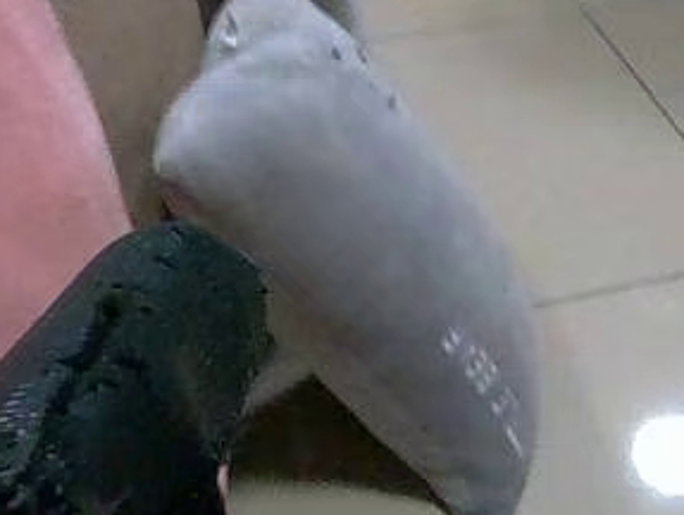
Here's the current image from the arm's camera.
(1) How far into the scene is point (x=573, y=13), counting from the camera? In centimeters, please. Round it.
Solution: 131 centimeters
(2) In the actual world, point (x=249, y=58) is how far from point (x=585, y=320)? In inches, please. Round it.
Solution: 17 inches
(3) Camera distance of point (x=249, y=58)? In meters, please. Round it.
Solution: 0.61 meters
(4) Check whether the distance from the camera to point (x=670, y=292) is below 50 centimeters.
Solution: No
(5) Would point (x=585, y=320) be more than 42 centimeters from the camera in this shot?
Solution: Yes
